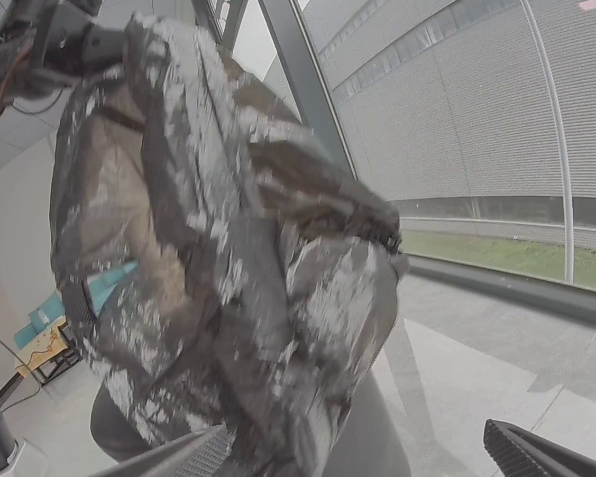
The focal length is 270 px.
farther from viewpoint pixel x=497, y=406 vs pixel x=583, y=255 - pixel x=583, y=255
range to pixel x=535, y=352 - 46.1 centimeters
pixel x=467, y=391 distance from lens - 47.7 centimeters
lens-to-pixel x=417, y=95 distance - 83.6 centimeters
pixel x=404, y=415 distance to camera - 51.0 centimeters
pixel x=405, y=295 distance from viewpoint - 100.5 centimeters
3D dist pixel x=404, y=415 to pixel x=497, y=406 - 21.5 centimeters
